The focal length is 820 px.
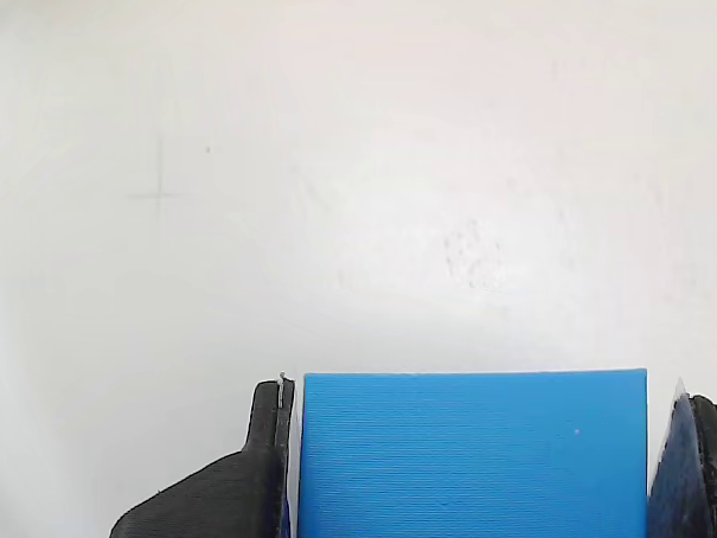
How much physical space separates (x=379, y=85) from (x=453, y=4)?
3.1 cm

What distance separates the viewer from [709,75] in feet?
0.589

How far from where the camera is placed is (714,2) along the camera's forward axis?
0.188 metres

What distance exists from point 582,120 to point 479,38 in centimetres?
3.3

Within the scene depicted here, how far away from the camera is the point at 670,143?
0.175 metres

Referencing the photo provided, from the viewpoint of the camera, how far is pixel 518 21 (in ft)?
0.628

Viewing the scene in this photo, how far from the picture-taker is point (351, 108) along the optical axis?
19.1 centimetres

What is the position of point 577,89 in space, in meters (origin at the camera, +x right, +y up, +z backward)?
(0.051, 0.042, -0.183)

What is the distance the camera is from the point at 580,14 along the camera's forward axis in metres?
0.190

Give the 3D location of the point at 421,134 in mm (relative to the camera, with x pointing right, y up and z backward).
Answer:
(14, 31, -186)

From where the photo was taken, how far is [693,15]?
187 mm

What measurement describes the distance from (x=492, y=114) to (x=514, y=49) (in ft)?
0.064

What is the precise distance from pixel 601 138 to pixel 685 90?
27 millimetres

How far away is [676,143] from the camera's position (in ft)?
0.574

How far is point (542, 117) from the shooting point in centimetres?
18.2

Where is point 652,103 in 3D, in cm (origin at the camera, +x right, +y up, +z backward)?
(6.9, 3.9, -17.9)

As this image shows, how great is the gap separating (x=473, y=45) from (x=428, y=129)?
2.6cm

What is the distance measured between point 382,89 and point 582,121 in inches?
1.89
